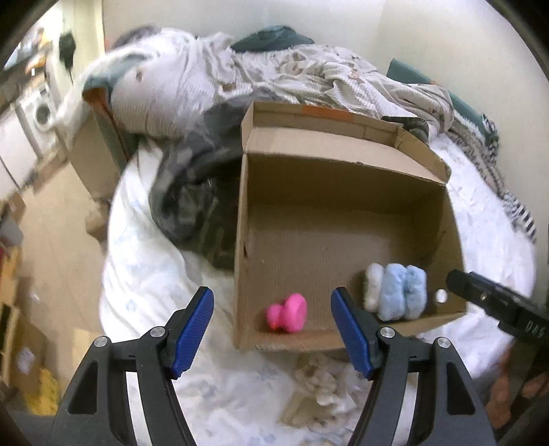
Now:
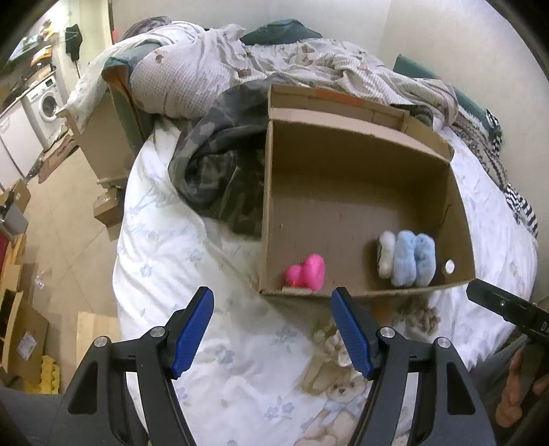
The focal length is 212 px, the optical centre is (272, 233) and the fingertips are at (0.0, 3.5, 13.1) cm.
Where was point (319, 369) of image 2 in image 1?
[299, 405]
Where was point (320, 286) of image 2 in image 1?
[301, 326]
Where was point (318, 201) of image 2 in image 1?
[302, 233]
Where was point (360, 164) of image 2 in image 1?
[347, 192]
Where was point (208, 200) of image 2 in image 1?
[187, 234]
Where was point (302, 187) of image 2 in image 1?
[285, 218]
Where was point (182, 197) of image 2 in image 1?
[161, 231]
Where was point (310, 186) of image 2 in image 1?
[293, 216]
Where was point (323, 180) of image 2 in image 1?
[308, 209]
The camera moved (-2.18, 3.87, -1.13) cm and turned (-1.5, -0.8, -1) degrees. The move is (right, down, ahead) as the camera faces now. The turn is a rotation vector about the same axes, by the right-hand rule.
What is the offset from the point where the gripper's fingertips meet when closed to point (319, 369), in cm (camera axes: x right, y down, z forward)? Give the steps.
In image 1: (299, 405)
Lens distortion: too large to triangulate
Estimated depth ≈ 19.8 cm
Right of the camera ≈ 5.4 cm
Down from the camera ≈ 15.4 cm
Offset = (right, down, depth) - fingertips = (5.4, 15.4, 19.8) - (0.0, 3.5, 13.1) = (5.4, 11.9, 6.7) cm
Between the fingers? no
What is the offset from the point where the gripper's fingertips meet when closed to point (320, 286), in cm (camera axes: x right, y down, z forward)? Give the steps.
In image 1: (301, 326)
Lens distortion: too large to triangulate
Estimated depth ≈ 23.7 cm
Right of the camera ≈ 5.6 cm
Down from the camera ≈ 6.2 cm
Offset = (right, down, depth) - fingertips = (5.6, 6.2, 23.7) - (0.0, 3.5, 13.1) = (5.6, 2.7, 10.6) cm
Between the fingers? no
